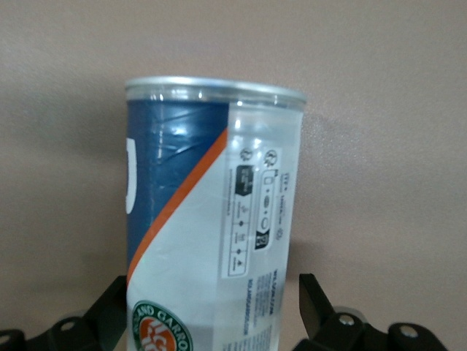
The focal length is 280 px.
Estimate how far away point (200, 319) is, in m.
0.102
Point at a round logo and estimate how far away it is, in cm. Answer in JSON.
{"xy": [157, 329], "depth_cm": 10.5}
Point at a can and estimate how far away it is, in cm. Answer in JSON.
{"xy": [213, 144], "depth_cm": 9.4}
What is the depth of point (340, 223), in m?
0.170
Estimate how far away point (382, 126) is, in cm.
16.0
